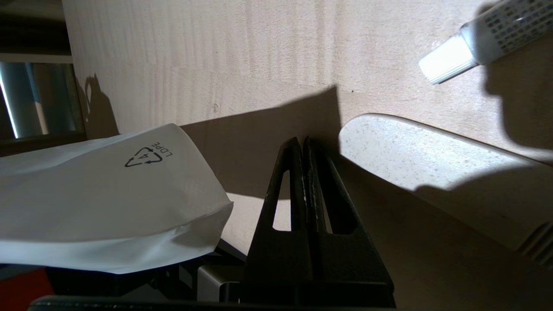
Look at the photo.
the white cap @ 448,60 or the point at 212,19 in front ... white cap @ 448,60
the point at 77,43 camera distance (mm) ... 297
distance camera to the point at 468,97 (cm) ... 8.2
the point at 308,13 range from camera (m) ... 0.109
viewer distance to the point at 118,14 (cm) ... 21.9
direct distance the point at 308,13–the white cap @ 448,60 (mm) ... 58
